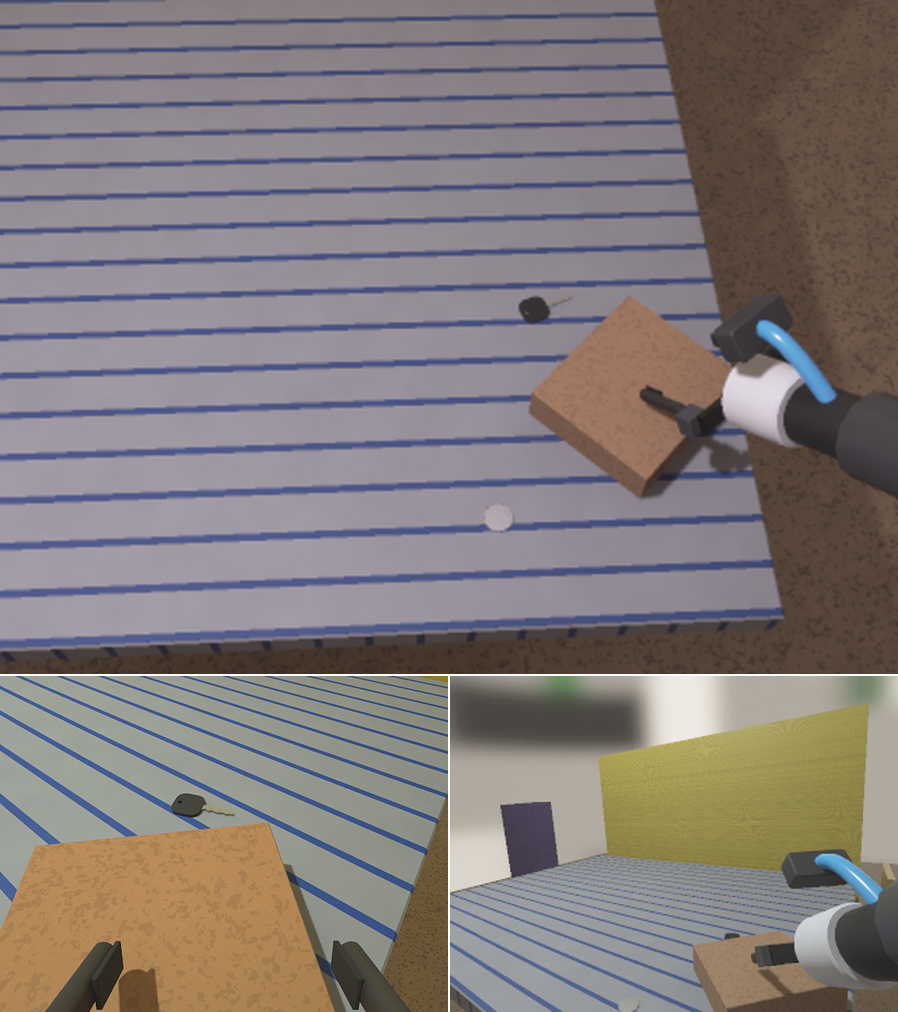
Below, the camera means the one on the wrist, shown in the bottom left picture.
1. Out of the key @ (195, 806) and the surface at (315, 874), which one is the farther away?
The key @ (195, 806).
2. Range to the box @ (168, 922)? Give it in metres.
Approx. 0.130 metres.
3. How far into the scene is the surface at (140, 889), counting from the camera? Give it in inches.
Approx. 5.6 inches.
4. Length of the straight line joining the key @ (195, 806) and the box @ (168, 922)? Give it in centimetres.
Approx. 12.9 centimetres.
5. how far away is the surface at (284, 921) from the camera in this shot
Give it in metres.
Approx. 0.130 metres.
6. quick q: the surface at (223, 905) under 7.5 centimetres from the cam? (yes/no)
No.
